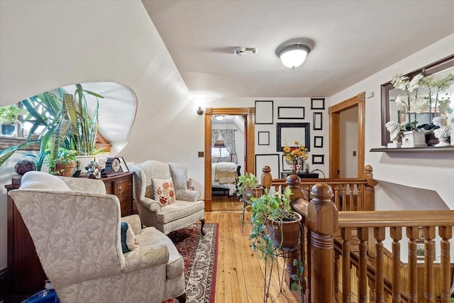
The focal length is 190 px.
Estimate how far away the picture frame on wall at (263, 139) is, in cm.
383.0
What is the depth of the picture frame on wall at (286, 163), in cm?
384.4
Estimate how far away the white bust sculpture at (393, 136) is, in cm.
222.9
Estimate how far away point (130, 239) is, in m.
1.26
